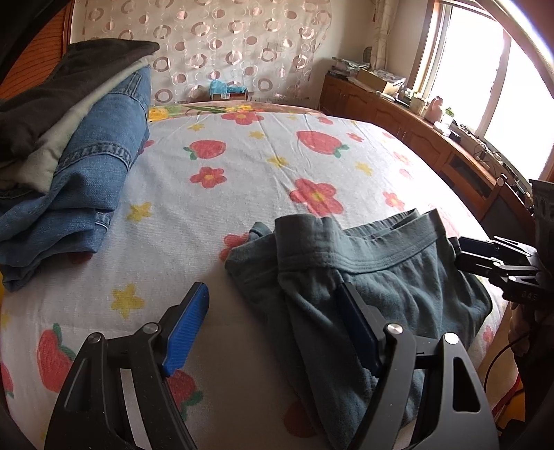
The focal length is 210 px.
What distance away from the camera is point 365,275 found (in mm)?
118

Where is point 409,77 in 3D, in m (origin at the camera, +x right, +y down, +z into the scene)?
(1.169, -1.313, 1.162)

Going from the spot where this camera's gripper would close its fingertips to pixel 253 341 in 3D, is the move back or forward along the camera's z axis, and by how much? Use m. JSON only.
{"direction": "back", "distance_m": 0.026}

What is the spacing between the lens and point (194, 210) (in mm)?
159

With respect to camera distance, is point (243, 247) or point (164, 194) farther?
point (164, 194)

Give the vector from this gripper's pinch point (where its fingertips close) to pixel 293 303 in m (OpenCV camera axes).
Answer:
(0.011, 0.000, -0.028)

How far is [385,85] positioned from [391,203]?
161.3 cm

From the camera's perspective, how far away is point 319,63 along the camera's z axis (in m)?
1.477

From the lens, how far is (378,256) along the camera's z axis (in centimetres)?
13.0

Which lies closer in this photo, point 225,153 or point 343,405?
point 343,405

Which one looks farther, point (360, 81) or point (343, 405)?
point (360, 81)

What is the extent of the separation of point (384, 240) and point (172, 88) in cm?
189.1

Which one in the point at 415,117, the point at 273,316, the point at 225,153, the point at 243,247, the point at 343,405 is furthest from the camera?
the point at 415,117

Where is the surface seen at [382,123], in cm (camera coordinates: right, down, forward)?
(80.1, -79.2, 125.4)

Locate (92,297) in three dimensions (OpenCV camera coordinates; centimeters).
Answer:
(-11.4, 4.1, 9.7)

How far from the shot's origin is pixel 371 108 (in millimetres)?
1292

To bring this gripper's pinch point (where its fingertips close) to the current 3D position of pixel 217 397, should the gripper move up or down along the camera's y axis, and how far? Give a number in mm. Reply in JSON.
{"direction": "down", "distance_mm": 47}

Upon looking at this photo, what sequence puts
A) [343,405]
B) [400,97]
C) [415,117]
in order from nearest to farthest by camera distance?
[343,405], [415,117], [400,97]

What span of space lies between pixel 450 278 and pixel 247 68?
6.304 feet

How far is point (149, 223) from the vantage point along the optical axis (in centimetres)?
14.4

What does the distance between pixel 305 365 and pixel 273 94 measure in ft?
6.532

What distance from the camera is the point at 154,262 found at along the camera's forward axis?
0.124 meters

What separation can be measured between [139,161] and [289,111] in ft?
3.799

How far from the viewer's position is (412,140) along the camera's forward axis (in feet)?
3.529

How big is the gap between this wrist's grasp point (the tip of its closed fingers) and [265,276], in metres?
0.019

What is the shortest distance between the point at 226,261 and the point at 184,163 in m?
0.129

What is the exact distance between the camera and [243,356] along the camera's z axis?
0.322 feet
